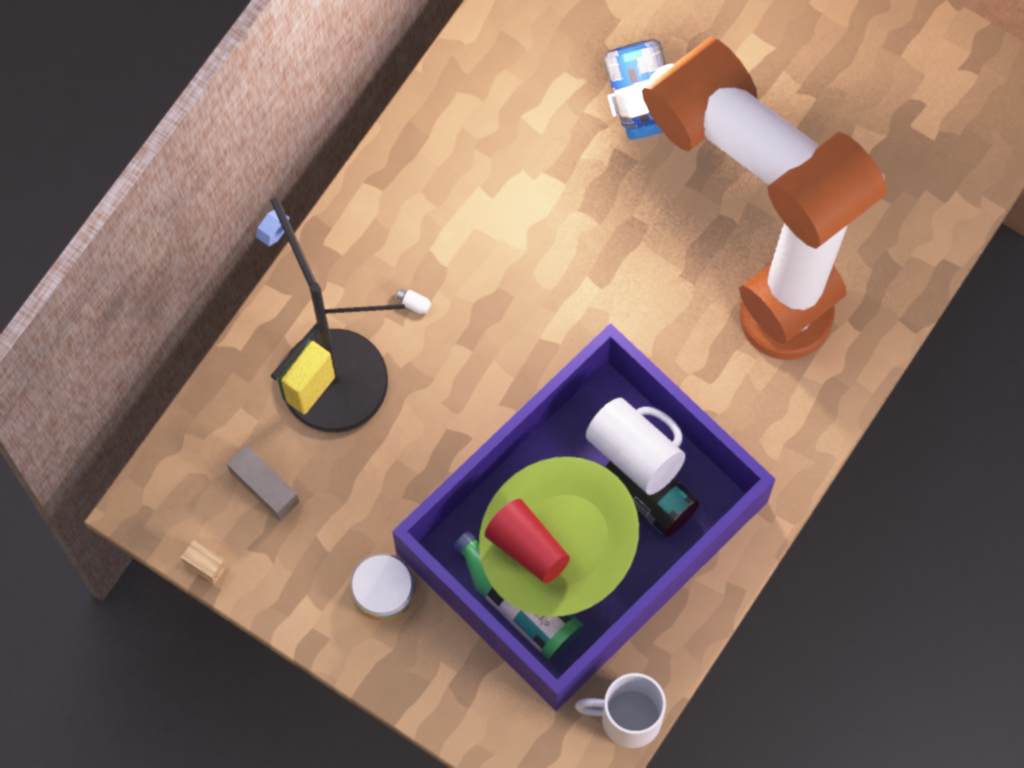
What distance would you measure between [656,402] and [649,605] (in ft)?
1.00

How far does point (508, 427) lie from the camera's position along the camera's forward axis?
12.325ft

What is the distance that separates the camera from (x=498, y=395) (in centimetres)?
389.4

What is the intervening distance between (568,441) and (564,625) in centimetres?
27.2

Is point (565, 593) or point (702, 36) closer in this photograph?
point (565, 593)

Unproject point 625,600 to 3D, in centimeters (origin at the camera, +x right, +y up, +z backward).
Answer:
(15.0, -28.5, -380.9)

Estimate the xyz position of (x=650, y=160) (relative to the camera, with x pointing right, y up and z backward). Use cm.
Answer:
(19.1, 30.9, -399.2)

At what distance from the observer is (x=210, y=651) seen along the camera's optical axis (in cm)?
442.2

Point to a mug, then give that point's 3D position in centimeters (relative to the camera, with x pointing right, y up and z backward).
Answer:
(637, 444), at (16.2, -7.8, -372.5)

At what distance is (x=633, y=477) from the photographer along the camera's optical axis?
3.74m

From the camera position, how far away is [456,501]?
3.82 metres

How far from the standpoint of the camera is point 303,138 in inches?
157.31

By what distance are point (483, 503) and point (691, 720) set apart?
717mm

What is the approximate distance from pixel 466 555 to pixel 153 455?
448mm

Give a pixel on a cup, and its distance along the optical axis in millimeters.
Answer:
[527, 541], 3698 millimeters

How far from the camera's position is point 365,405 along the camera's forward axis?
12.716 ft

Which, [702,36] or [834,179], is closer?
[834,179]

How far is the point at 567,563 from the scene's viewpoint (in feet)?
12.21

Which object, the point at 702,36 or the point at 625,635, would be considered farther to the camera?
the point at 702,36
